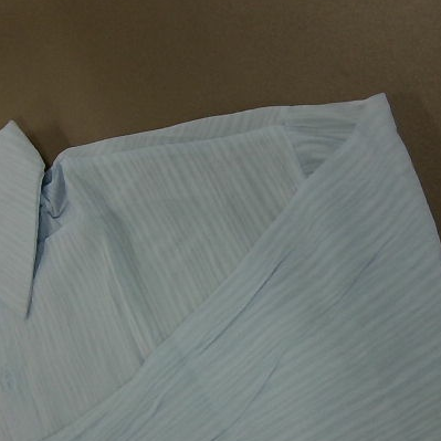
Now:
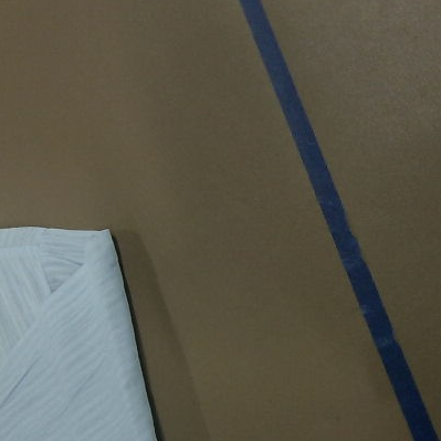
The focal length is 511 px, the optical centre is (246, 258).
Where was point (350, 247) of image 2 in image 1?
out of view
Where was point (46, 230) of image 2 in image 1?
[292, 107]
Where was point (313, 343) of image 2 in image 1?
out of view
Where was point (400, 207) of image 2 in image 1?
out of view
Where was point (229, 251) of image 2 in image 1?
out of view
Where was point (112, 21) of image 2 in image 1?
out of view
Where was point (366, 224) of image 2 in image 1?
out of view
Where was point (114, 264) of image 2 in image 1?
[400, 128]
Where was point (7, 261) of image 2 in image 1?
[241, 148]
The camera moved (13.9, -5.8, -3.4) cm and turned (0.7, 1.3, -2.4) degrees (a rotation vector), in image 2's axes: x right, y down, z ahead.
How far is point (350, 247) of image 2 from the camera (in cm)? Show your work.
In image 1: out of view, so can't triangulate
Estimated depth ≈ 23.8 cm
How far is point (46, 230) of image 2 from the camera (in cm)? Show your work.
In image 1: (292, 107)
Lens distortion: small
Corrected for the turn = (292, 107) rotated by (-0.7, -1.3, 2.4) degrees = (286, 116)
Disparity in x = 286 - 46 = 240 px
Pixels from centre = 286 - 246 = 40 px
Depth = (focal length * move right - pixels from centre * move ahead) / disparity = (511 * 13.9 - 40 * (-3.4)) / 240 = (7102.9 - (-136)) / 240 = 7238.9 / 240 = 30.2 cm
